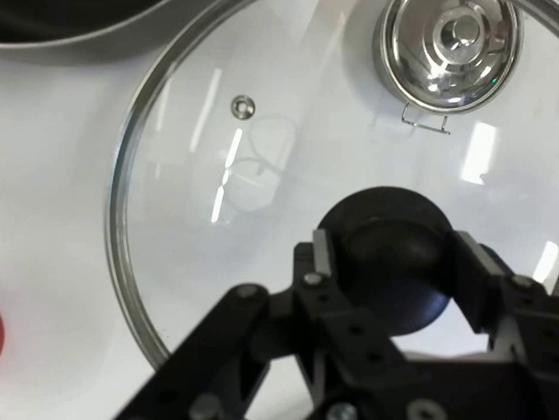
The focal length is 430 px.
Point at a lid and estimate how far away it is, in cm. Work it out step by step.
Location: (447, 39)
Edge pixels: (375, 56), (516, 56)
Span in the image = 516 − 375 = 141 px
Actual span ≈ 9.8 cm
Distance = focal length × actual span / span in the image = 430 × 9.8 / 141 = 29.9 cm
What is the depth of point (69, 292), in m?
0.31
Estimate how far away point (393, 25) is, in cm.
29.0
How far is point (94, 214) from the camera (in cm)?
30.7
